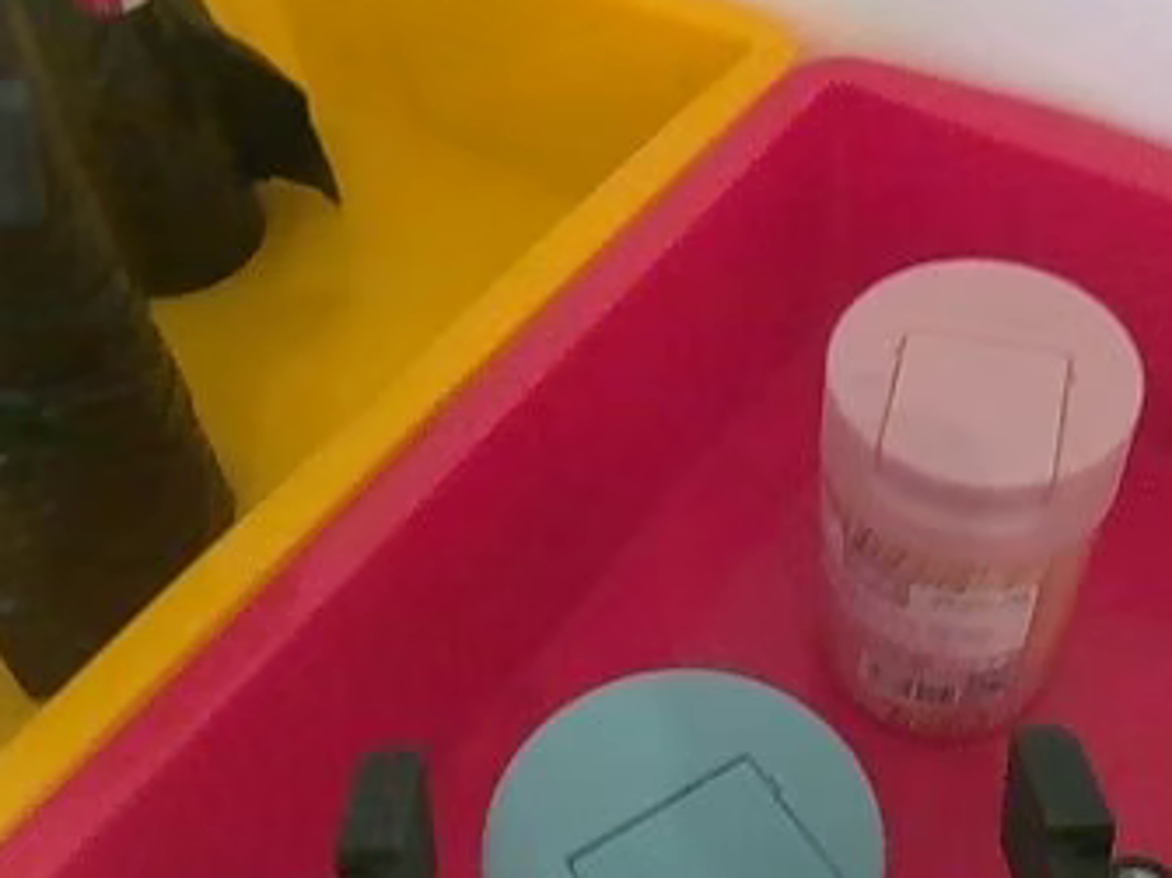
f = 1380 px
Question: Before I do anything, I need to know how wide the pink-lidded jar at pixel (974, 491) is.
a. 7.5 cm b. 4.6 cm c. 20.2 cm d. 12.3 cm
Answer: b

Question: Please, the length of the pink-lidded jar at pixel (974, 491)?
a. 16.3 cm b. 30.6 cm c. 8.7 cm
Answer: c

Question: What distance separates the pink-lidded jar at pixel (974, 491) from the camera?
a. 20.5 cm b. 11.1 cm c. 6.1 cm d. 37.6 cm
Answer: a

